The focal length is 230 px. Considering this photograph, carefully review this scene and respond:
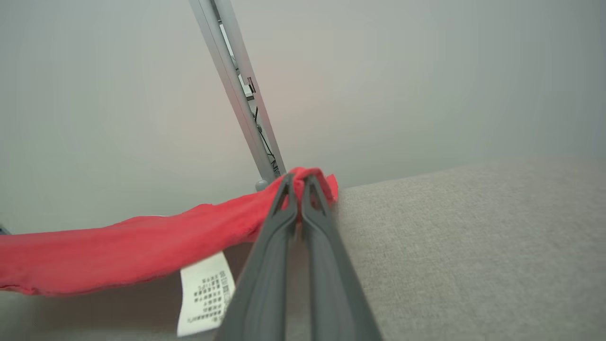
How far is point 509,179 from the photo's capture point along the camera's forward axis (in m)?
0.26

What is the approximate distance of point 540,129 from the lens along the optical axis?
535 millimetres

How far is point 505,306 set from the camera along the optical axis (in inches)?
5.84

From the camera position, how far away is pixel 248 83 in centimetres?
52.6

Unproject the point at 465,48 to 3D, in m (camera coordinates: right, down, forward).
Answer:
(0.335, -0.246, 0.466)

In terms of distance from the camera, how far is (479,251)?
188 mm

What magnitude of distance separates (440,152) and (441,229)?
0.43 metres

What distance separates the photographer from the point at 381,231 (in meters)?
0.23

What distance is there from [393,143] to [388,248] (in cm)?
41.4

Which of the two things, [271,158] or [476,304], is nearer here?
[476,304]

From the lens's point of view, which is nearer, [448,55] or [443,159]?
[448,55]

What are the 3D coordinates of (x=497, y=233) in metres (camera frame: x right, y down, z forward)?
(0.171, 0.058, 0.198)

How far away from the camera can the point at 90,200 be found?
70.3cm

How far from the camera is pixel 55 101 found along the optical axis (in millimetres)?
554

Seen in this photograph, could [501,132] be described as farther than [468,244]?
Yes

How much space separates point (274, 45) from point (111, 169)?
572 millimetres
